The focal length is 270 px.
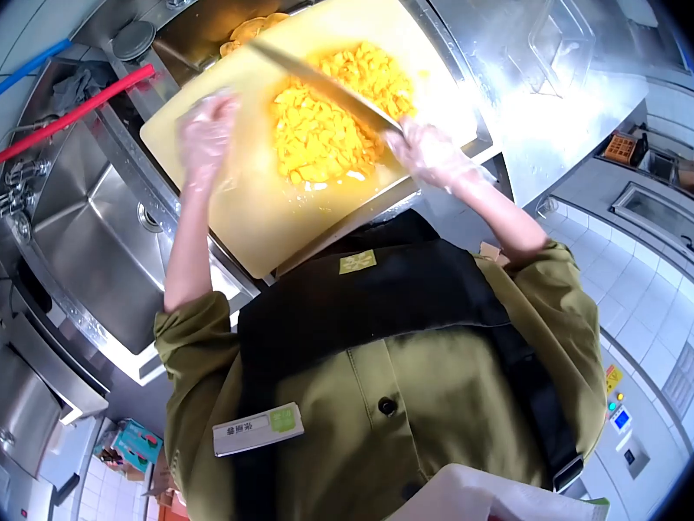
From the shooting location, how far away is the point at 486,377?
162mm

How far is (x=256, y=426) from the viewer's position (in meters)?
0.154

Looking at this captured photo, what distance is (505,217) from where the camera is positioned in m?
0.293

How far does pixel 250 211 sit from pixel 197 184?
12.8cm

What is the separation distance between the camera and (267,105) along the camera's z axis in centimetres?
31.4

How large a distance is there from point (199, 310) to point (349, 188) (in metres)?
0.272

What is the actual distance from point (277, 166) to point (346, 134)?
0.110 meters

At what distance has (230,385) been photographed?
18.9cm

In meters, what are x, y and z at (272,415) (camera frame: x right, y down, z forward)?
(-0.051, 0.110, 0.161)

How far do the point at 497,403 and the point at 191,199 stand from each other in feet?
1.130

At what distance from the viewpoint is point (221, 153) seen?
0.842 ft

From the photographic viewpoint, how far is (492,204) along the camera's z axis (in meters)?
0.295

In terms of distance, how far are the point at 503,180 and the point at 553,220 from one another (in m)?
1.464

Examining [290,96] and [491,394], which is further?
[290,96]

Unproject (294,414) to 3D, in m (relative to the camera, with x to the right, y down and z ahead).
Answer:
(-0.035, 0.106, 0.161)

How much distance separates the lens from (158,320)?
0.259 metres

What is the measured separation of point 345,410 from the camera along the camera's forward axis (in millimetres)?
169

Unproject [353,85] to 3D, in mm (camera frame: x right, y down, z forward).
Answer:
(14, -248, 323)

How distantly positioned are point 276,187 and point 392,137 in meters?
0.180
